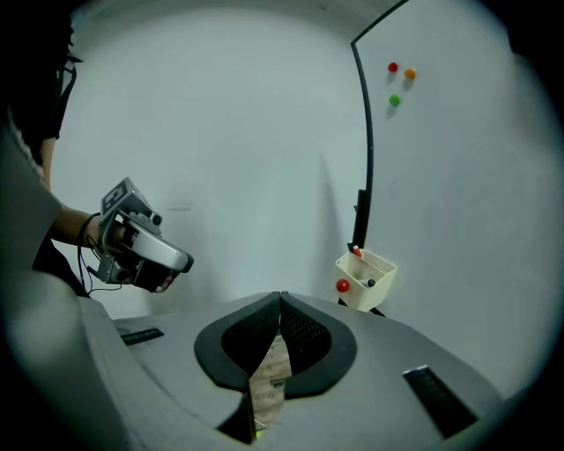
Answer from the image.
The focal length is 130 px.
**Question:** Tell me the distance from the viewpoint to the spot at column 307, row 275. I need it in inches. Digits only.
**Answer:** 34.2

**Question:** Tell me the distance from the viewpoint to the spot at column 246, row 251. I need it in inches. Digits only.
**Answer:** 27.8

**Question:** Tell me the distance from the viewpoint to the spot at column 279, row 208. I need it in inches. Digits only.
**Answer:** 28.3

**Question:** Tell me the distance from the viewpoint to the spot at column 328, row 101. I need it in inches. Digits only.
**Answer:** 26.5

